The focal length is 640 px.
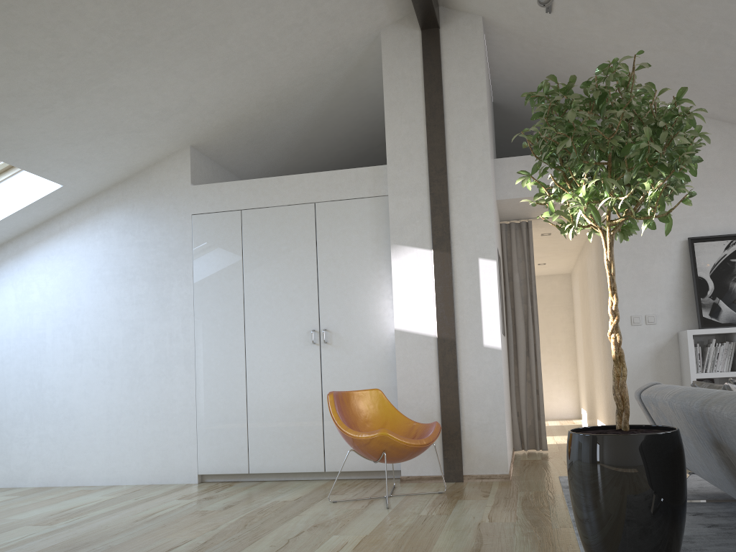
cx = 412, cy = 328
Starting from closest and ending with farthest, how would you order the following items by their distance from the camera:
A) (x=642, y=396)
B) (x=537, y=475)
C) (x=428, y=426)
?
(x=642, y=396)
(x=428, y=426)
(x=537, y=475)

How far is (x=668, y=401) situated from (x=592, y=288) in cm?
433

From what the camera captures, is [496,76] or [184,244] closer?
[184,244]

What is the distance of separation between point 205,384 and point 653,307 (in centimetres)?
378

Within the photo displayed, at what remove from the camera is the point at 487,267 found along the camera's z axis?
15.7 feet

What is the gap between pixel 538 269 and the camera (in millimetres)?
9600

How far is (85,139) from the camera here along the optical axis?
15.7 feet

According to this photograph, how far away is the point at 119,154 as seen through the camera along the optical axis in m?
5.15

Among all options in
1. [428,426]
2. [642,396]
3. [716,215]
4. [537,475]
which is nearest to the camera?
[642,396]

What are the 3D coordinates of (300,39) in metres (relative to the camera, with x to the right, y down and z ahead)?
(-0.83, -2.15, 4.74)

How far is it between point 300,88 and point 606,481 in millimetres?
4297

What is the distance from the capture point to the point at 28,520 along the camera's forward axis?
407 cm

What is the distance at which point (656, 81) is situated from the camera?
502cm

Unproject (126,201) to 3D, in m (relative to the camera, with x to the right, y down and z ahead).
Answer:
(-2.46, -1.10, 5.51)

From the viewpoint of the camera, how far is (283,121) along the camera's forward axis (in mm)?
5712

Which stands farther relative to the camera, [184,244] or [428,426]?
[184,244]

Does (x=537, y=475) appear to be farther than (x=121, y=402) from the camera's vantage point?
No

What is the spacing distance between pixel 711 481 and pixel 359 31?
4.02m

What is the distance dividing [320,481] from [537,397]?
2378 mm

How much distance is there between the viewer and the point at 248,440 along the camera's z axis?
5.20 m

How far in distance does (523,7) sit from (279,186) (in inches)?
91.1

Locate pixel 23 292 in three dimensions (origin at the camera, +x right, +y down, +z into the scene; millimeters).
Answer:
(-3424, -317, 5617)

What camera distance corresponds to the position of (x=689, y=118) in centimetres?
233
